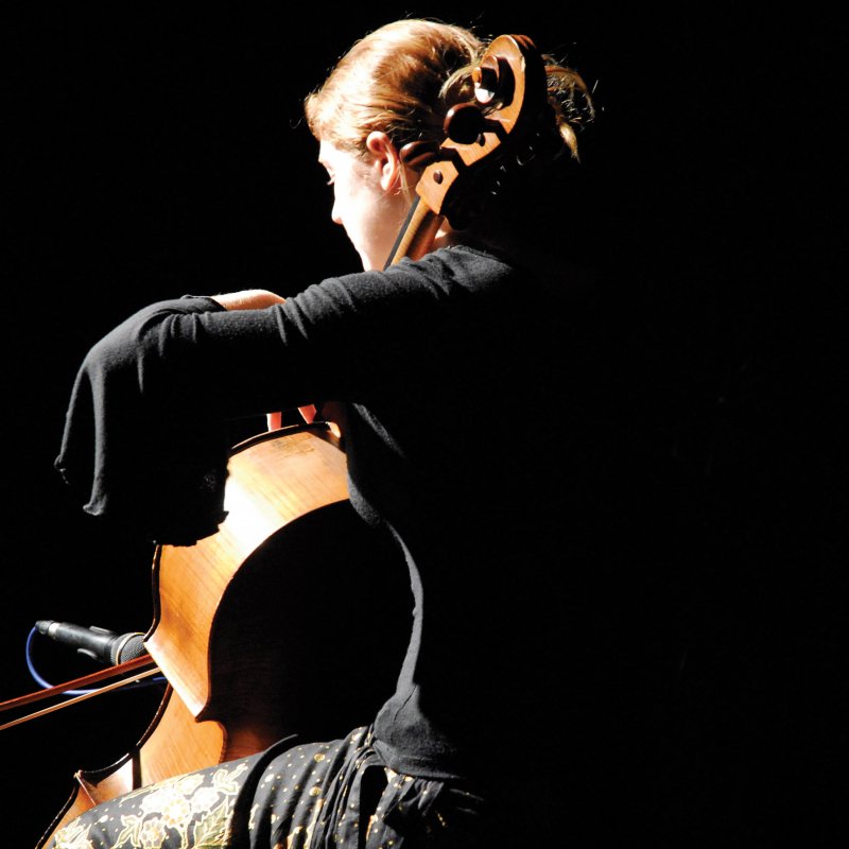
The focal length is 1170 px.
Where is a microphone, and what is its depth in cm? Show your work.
Location: (94, 641)
Edges: (35, 626), (146, 653)
Span in pixels = sqrt((146 - 35)**2 + (653 - 626)**2) = 114 px
Actual span ~ 13.0 cm
Depth = focal length * actual span / span in pixels = 1170 * 13.0 / 114 = 133.4 cm
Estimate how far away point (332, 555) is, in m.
1.00
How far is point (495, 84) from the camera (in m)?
0.75
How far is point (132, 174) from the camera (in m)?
1.39
